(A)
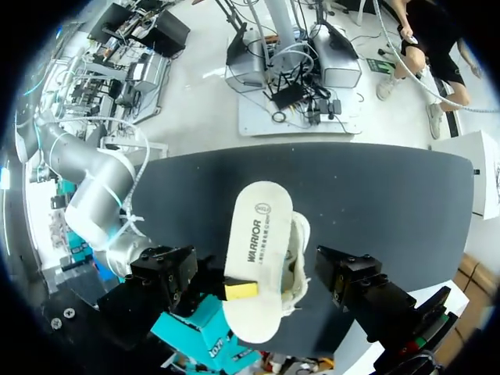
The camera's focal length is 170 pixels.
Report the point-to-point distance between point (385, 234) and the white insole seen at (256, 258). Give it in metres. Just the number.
0.286
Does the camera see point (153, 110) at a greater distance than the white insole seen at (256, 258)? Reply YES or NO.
YES
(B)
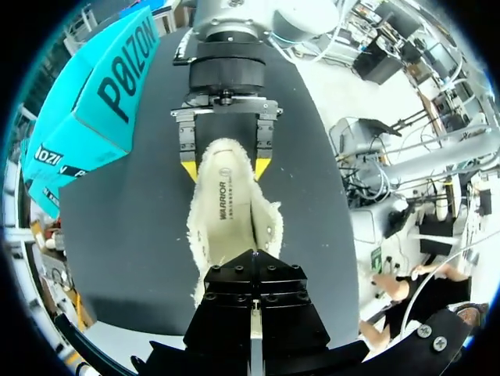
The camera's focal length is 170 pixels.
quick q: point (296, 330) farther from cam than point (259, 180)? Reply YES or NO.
NO
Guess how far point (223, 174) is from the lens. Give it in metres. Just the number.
0.208
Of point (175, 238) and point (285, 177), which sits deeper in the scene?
point (285, 177)
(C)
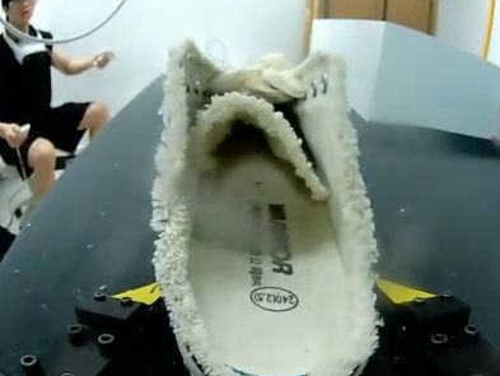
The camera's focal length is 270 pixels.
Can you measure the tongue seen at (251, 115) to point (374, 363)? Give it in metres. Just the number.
0.121
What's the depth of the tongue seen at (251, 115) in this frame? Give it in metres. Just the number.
0.114
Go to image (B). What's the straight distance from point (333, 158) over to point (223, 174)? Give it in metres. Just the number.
0.213
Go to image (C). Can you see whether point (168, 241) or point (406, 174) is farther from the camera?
point (406, 174)
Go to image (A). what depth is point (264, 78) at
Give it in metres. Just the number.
0.818
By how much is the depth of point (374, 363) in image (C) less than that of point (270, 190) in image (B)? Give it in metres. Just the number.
0.170
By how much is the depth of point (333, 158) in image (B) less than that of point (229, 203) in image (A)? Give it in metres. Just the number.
0.078
